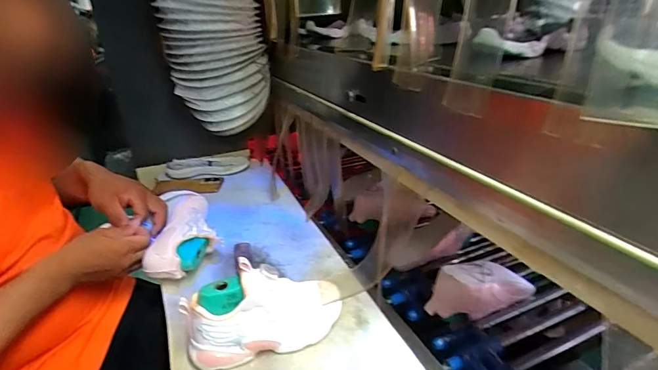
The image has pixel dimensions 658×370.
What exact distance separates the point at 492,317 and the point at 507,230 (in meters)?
0.315

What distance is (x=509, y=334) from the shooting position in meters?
0.553

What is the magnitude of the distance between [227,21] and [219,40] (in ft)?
0.128

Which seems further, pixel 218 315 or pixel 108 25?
pixel 108 25

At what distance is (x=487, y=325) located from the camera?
0.570 metres

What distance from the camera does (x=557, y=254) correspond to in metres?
0.291

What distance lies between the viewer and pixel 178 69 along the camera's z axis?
2.652 feet

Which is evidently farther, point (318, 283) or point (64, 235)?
point (64, 235)

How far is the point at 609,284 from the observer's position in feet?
0.850

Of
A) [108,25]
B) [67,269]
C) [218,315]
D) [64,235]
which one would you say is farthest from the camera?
[108,25]

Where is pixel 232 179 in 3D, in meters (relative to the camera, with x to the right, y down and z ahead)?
(-0.245, -0.014, 0.976)

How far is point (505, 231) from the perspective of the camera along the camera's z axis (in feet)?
1.094

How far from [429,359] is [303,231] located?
342mm

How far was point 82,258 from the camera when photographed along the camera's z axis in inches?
21.54

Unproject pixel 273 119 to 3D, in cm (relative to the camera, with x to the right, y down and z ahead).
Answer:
(-13.8, -16.3, 95.4)

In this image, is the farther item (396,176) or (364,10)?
(364,10)

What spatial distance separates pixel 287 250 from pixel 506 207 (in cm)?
43.2

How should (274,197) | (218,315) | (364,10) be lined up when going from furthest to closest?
1. (274,197)
2. (364,10)
3. (218,315)

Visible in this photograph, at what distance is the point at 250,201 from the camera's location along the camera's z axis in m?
0.869

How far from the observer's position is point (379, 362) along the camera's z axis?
453mm

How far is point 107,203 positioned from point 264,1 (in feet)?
1.755

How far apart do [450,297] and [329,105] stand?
0.359m

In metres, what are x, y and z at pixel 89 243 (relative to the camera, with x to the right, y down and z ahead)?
(-0.350, 0.085, 0.560)
